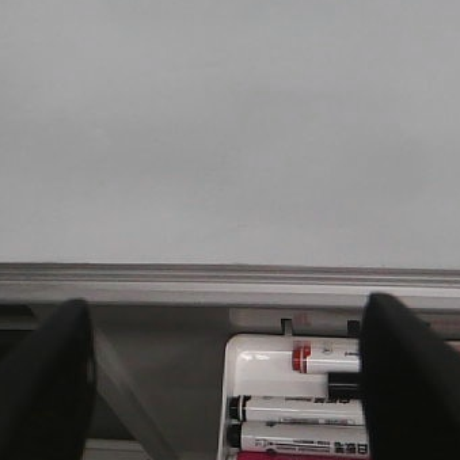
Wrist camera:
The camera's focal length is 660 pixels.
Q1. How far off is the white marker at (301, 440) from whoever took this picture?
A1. 15.4 in

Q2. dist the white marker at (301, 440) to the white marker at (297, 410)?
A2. 0.7 in

